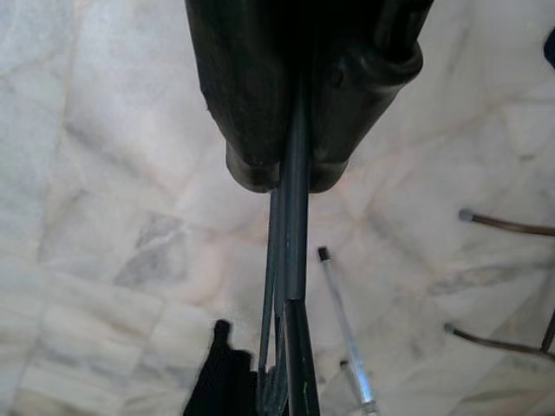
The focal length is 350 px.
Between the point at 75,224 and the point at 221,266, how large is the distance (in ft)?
1.098

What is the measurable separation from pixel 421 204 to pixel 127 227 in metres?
0.668

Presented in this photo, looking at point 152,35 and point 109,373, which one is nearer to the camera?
point 152,35

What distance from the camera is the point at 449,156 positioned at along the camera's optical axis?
2.489 ft

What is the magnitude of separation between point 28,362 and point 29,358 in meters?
0.018

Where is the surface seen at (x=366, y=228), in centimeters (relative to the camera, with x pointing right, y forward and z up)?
(20.4, 81.3, -3.9)

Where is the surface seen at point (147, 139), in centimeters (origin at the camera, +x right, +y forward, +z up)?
(-25.7, 67.0, 14.0)

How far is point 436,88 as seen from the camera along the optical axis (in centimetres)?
68.5

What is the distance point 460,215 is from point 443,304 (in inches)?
11.28

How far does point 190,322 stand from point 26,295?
1.309ft

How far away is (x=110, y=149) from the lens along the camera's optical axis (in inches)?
26.49

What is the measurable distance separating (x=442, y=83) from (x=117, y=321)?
0.939 metres

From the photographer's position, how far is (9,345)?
89.0cm

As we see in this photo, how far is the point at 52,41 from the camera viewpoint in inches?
22.49

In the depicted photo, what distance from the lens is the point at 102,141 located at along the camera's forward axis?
663 millimetres

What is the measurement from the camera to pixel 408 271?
885 mm

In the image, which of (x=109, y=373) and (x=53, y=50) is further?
(x=109, y=373)

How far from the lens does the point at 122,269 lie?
813 mm

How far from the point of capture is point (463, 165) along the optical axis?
0.771 m

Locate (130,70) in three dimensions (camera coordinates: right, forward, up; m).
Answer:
(-0.264, 0.606, 0.250)
